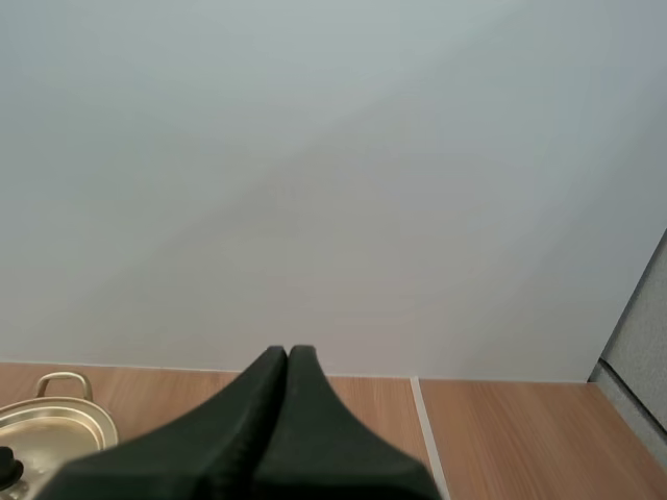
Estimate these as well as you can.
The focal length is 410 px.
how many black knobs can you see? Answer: there's just one black knob.
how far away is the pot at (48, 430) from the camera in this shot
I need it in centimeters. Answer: approximately 37.9 centimetres
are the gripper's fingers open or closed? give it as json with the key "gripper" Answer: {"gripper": "closed"}
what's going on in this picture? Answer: a dark gripper points out over a brown wood-look surface with a plain pale wall behind it, and a shiny gold-coloured metal pot with a loop handle and a black knob is partly in view at the lower left.
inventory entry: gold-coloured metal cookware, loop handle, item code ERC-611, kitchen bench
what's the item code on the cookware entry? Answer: ERC-611
